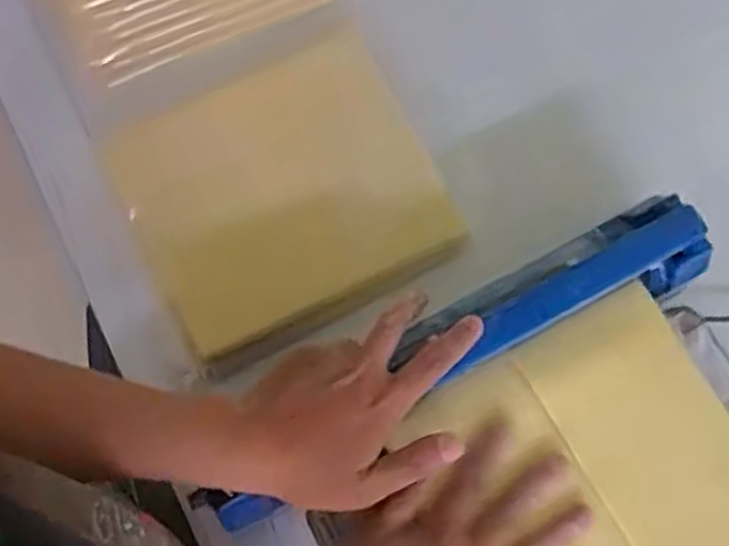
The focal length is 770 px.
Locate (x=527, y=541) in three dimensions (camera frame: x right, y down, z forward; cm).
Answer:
(9.7, 16.5, 47.0)

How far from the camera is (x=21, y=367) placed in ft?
1.347

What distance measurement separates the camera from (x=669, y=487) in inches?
19.09

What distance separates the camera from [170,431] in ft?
1.398

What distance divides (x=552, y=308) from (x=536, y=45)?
300mm

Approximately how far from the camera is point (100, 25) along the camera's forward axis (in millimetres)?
586

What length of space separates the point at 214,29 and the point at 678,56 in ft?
1.314

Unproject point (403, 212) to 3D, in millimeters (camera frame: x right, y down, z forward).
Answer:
(27, -46, 605)

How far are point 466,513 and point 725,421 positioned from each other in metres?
0.170

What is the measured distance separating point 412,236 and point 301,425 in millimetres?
213

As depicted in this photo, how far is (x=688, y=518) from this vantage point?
479 mm

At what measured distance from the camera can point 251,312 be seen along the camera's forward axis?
578 millimetres

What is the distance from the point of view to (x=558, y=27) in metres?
0.706

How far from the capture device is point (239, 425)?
435 mm

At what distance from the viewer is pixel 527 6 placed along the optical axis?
70.3cm

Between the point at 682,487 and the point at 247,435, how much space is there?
0.270 meters

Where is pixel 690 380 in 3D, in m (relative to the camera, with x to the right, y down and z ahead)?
(0.201, 0.069, 0.493)

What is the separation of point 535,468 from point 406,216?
218 mm
